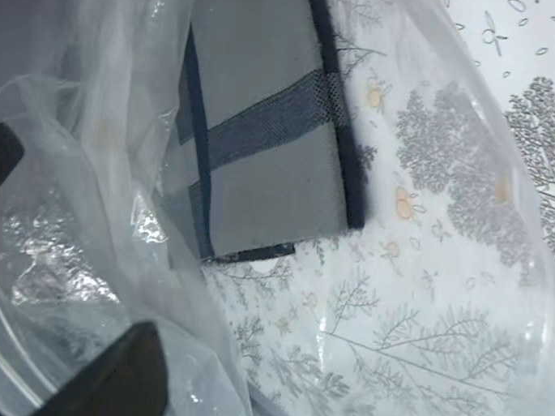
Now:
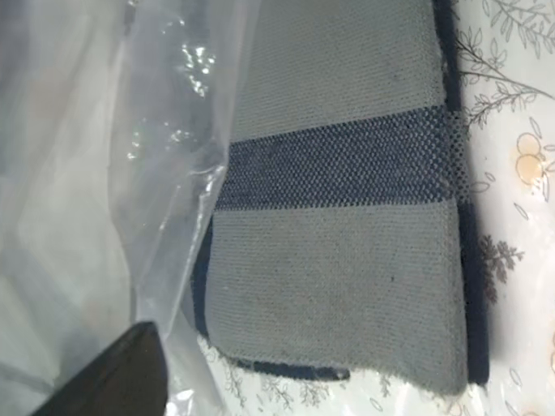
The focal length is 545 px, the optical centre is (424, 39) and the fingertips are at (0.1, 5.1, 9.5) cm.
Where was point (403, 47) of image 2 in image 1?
[298, 40]
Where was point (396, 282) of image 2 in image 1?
[309, 181]
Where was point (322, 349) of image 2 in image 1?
[274, 233]
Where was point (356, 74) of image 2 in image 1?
[276, 63]
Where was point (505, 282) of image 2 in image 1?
[371, 169]
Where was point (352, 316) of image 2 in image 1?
[288, 209]
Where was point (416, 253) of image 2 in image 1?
[317, 160]
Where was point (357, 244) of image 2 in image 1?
[288, 165]
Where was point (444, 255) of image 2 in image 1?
[329, 155]
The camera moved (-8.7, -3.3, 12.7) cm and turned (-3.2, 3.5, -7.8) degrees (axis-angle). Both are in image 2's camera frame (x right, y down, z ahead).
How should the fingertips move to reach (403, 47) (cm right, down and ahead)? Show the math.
In image 1: (298, 40)
Lens distortion: small
Corrected for the turn = (298, 40) rotated by (3.2, -3.5, 7.8) degrees = (265, -10)
Parallax in x = 265 − 403 = -138 px
Pixels from centre = 265 − 424 = -159 px
Depth = (focal length × move right − pixels from centre × move ahead) / parallax = (545 × (-8.7) − (-159) × 12.7) / (-138) = (-4741.5 − (-2019.3)) / (-138) = -2722.2 / (-138) = 19.7 cm
Right of the camera = (x − centre x) × depth / focal length = (403 − 424) × 19.7 / 545 = -0.8 cm
Down from the camera = (y − centre y) × depth / focal length = (47 − 39) × 19.7 / 545 = 0.3 cm
Offset = (right, down, depth) − fingertips = (-0.8, 0.3, 19.7) − (0.1, 5.1, 9.5) = (-0.9, -4.8, 10.2) cm
Between the fingers? no
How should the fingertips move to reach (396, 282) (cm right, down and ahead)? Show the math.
In image 1: (309, 181)
Lens distortion: small
Corrected for the turn = (309, 181) rotated by (3.2, -3.5, 7.8) degrees = (259, 132)
Parallax in y = 132 − 282 = -150 px
Pixels from centre = 132 − 39 = 93 px
Depth = (focal length × move down − pixels from centre × move ahead) / parallax = (545 × (-3.3) − 93 × 12.7) / (-150) = (-1798.5 − 1181.1) / (-150) = -2979.6 / (-150) = 19.9 cm
Right of the camera ≈ -1.0 cm
Down from the camera ≈ 8.3 cm
Offset = (right, down, depth) − fingertips = (-1.0, 8.3, 19.9) − (0.1, 5.1, 9.5) = (-1.1, 3.2, 10.4) cm
Between the fingers? no
